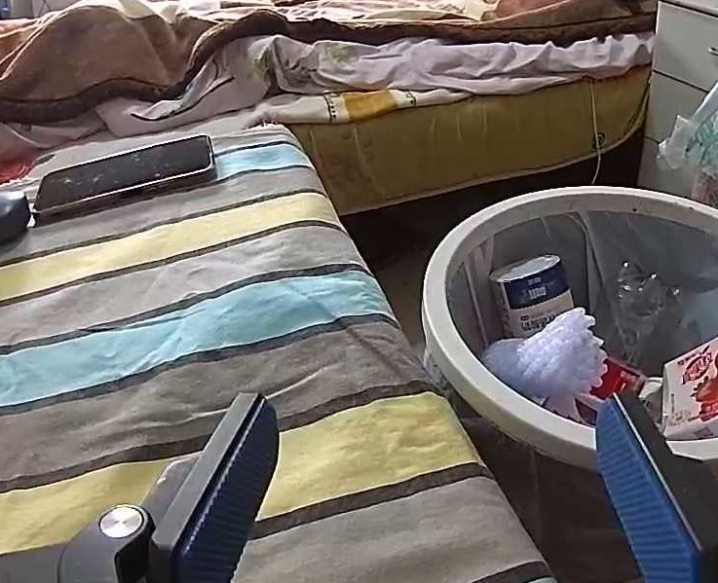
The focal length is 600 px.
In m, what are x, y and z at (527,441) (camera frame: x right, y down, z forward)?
(0.069, 0.064, 0.239)

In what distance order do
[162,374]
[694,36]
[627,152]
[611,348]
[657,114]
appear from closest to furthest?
[162,374], [611,348], [694,36], [657,114], [627,152]

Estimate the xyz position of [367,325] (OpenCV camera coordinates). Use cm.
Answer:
(0.4, 1.7, 29.7)

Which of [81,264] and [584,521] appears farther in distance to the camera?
[81,264]

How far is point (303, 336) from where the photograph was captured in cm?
29.7

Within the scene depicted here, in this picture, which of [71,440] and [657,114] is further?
[657,114]

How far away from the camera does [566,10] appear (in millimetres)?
996

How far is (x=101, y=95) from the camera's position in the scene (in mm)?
864

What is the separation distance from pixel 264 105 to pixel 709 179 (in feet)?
2.396

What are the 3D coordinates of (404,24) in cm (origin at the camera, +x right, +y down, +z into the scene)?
(7.3, -47.8, 100.2)

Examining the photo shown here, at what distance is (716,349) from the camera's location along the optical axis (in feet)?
1.013

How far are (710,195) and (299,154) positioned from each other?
0.705 m

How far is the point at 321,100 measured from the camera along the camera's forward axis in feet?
3.020

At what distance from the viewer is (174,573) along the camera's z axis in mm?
74

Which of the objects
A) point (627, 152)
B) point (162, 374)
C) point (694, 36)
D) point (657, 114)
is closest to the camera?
point (162, 374)

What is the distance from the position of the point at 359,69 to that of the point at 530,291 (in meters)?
0.716

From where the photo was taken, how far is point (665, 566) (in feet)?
0.232

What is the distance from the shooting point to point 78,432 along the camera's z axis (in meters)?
0.256

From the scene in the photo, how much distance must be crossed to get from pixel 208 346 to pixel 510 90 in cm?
81.9

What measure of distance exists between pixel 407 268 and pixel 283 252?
33.66 inches

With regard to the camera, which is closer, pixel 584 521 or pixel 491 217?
pixel 584 521

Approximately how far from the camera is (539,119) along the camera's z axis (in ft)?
3.193

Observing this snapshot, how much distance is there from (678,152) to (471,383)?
2.778 ft
